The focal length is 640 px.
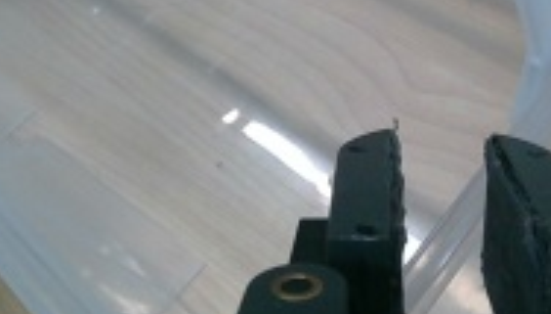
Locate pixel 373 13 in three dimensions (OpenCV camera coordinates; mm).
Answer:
(42, -61, 265)

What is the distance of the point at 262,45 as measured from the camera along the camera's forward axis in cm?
27.7

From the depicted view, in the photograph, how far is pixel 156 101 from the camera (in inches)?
11.09

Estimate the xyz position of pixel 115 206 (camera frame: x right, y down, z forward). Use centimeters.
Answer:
(-6.0, 1.9, 26.1)

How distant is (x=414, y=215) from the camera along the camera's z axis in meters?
0.214

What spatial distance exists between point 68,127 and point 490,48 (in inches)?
7.11

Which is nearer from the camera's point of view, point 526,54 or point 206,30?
point 526,54

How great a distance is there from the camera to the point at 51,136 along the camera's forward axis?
29.2 cm

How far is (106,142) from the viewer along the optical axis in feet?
0.917

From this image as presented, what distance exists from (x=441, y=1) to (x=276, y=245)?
120 mm

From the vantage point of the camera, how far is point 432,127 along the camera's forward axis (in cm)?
22.9

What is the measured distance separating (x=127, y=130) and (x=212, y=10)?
6.7 cm

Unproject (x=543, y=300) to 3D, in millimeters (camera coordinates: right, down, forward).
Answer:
(31, 17, 70)

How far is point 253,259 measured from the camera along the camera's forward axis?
0.751 ft

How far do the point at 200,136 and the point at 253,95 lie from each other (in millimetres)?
27

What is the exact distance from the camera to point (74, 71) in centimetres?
30.7

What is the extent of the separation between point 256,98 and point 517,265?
192mm

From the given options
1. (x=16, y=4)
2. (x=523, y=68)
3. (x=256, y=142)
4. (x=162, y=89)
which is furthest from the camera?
(x=16, y=4)

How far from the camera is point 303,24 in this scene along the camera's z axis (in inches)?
10.83

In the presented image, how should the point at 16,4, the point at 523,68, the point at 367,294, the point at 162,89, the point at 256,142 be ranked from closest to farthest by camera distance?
1. the point at 367,294
2. the point at 523,68
3. the point at 256,142
4. the point at 162,89
5. the point at 16,4

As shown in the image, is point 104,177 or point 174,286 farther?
point 104,177

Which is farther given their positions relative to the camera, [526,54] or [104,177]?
[104,177]

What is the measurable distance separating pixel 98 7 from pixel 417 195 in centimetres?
19.1
